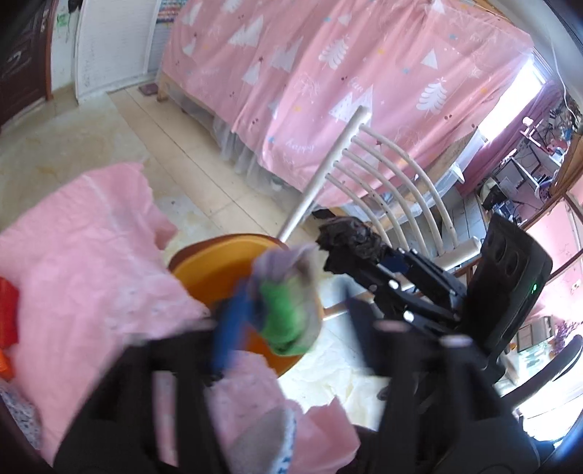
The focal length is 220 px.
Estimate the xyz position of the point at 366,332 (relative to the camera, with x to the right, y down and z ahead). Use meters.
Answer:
(0.026, 0.037, 0.073)

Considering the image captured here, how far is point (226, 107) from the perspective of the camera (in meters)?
1.119

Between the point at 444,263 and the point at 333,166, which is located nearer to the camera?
the point at 444,263

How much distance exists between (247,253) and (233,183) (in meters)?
0.985

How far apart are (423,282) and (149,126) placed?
1.758 metres

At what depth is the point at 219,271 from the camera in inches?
15.60

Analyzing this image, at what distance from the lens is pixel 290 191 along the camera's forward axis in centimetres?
129.0

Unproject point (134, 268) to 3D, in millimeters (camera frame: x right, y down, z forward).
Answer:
(-139, 33, 156)

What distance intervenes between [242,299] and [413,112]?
3.405 ft

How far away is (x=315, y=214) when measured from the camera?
136.6 centimetres

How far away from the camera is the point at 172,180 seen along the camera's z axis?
110.4 cm

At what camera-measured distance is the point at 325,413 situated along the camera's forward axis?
0.166m

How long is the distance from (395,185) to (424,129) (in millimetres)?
297

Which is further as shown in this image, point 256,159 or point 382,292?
point 256,159

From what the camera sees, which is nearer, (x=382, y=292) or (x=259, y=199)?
(x=382, y=292)

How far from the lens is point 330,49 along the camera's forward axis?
31.66 inches

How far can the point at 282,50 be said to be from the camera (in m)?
0.859
